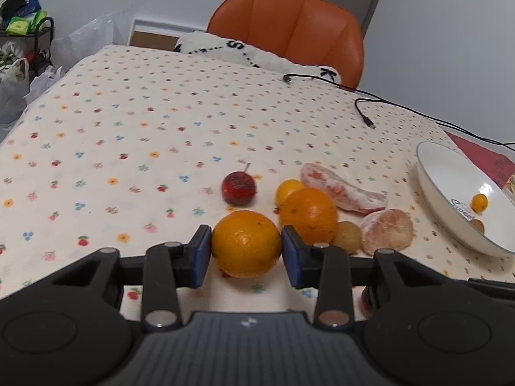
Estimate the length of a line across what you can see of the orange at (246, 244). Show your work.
Real size ≈ 3.5 cm
Edges: (246, 210), (246, 278)
Size in the image = 278 - 210 = 68 px
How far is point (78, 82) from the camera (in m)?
0.298
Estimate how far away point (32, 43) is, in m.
1.190
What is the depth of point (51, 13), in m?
1.276
